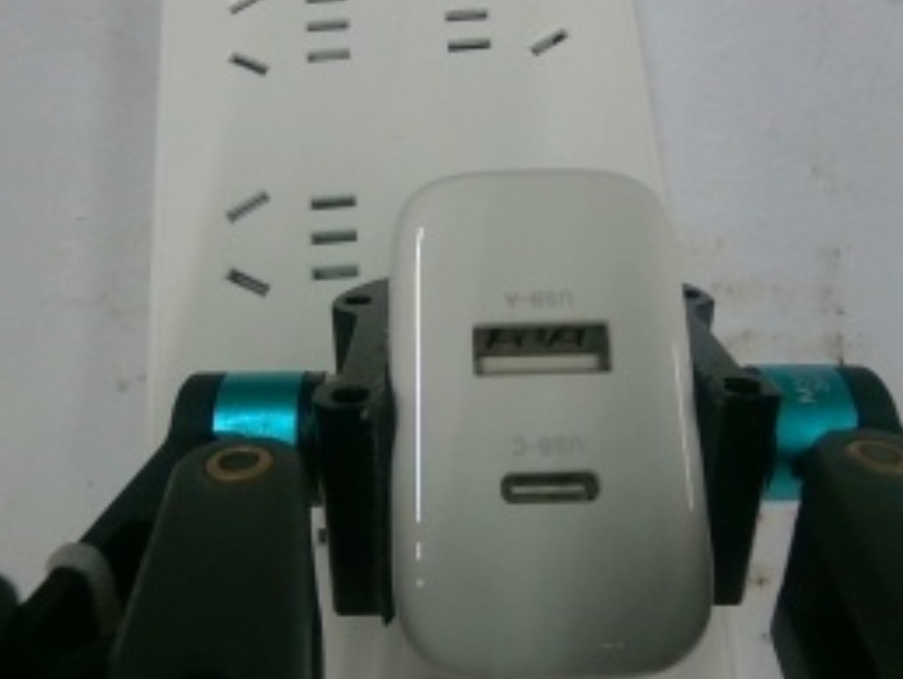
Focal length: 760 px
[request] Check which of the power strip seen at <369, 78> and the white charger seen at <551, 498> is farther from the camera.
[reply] power strip
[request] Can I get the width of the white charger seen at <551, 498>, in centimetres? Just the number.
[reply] 3.5
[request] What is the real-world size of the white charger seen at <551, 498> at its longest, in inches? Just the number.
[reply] 2.5
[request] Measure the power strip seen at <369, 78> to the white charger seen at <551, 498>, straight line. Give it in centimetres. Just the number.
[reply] 8.5
